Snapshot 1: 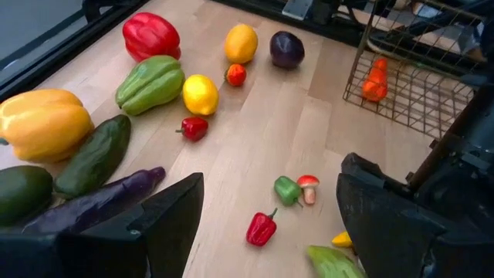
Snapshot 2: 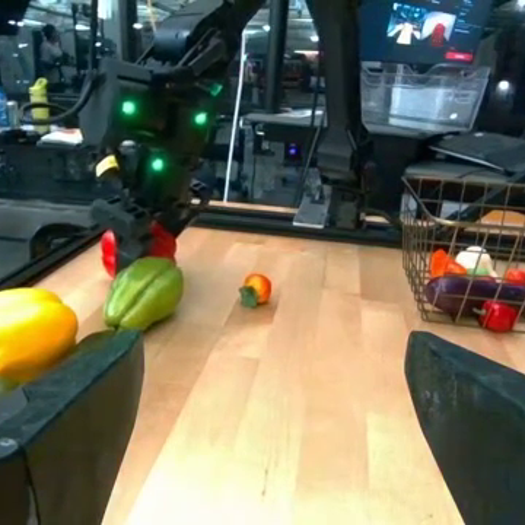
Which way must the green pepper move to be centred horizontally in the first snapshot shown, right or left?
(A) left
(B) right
B
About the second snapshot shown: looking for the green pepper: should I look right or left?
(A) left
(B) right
A
